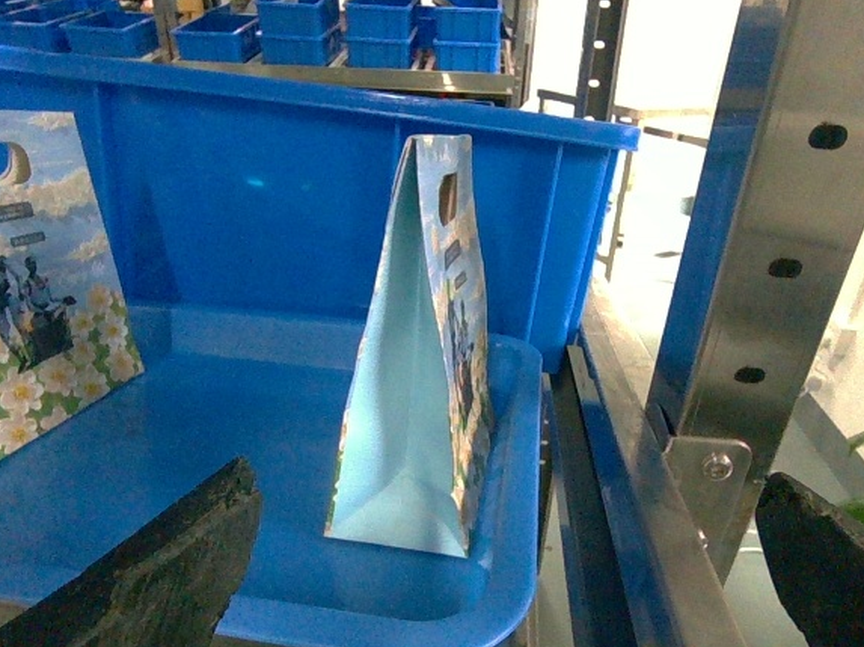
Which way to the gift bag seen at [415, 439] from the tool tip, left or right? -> left
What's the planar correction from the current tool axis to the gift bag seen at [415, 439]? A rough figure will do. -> left by 3 cm, down by 10 cm
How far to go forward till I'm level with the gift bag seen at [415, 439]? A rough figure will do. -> 13 cm
